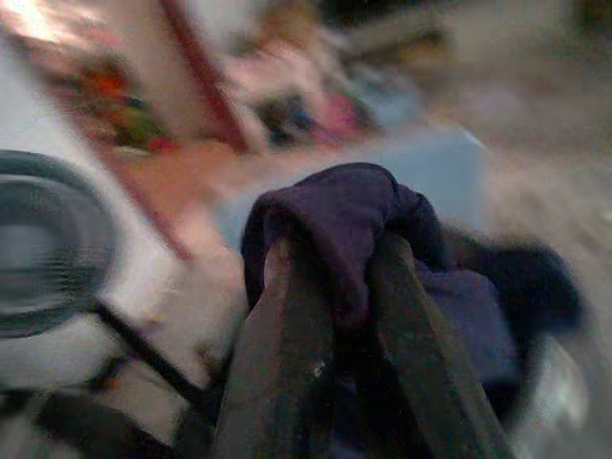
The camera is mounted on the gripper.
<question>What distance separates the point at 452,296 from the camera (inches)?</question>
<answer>4.1 in</answer>
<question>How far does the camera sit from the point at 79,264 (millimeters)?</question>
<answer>611 mm</answer>
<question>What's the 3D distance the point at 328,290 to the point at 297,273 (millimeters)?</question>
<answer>6 mm</answer>
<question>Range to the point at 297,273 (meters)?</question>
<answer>0.066 m</answer>
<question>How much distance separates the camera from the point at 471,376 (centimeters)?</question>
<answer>5.9 cm</answer>
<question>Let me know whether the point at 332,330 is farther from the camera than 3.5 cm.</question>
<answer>Yep</answer>
